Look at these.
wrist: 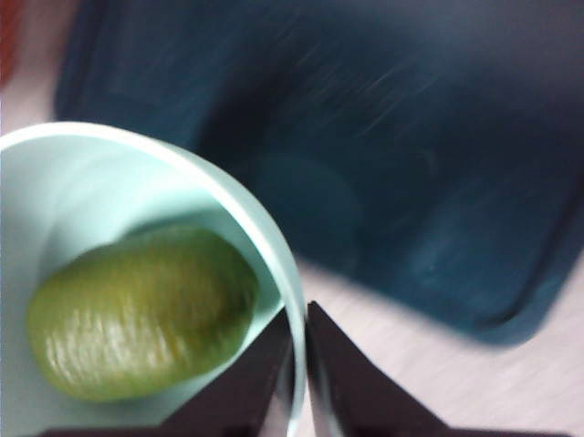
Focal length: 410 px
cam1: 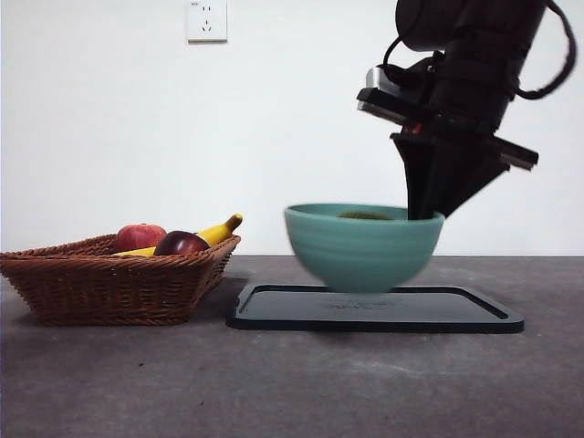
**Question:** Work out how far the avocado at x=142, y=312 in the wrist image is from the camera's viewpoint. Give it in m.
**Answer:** 0.110 meters

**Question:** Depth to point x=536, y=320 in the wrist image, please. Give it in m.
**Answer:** 0.186 meters

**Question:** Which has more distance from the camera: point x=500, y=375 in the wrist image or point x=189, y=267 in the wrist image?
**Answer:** Point x=500, y=375 in the wrist image

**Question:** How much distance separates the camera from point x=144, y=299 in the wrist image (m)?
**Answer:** 0.111 meters

